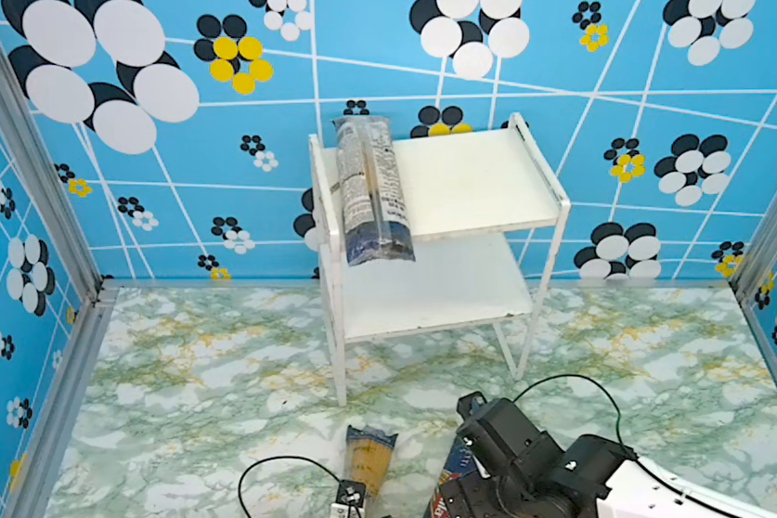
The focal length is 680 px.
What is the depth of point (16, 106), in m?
0.971
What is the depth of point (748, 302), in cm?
125.1
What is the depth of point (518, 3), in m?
0.897
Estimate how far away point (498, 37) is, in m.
0.927
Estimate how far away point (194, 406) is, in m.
1.069
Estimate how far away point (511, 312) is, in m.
0.968
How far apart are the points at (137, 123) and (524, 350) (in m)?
0.672
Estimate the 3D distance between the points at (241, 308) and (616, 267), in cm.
68.0
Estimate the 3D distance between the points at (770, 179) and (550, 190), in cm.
48.2
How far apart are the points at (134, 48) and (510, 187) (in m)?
0.547
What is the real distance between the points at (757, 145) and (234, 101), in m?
0.797
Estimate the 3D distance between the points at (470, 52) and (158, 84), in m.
0.445
